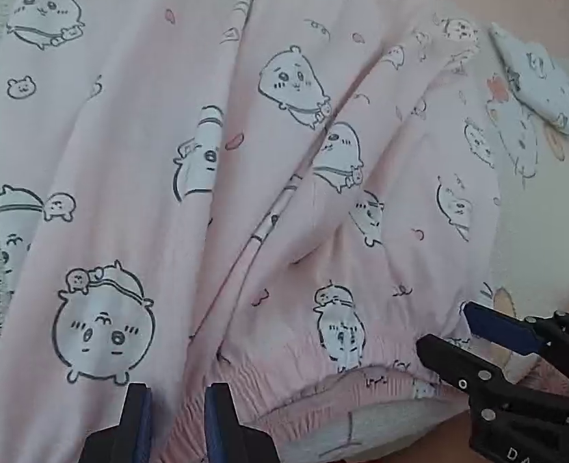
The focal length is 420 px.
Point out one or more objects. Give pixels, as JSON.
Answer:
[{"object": "pink pants", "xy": [219, 163]}]

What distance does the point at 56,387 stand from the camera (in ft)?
0.323

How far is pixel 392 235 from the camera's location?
0.210 meters

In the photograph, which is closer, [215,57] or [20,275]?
[20,275]

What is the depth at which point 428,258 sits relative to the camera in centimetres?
22.1

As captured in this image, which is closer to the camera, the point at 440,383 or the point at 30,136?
the point at 30,136

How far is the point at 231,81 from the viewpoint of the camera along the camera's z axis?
16.8 cm

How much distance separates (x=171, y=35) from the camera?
163 millimetres

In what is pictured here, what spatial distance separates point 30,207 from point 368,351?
0.151m

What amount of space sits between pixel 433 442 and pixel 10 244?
0.404 meters

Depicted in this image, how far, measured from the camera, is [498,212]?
0.281 metres

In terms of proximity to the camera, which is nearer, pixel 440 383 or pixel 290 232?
pixel 290 232

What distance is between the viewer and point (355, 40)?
21.6 cm

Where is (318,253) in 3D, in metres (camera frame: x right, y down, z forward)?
(0.015, 0.009, 0.181)

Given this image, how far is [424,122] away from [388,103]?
0.053m

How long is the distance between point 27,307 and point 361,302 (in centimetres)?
13.8

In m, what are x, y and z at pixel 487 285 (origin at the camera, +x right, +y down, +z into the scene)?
(0.139, 0.031, 0.259)

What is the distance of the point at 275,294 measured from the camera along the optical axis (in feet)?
0.537
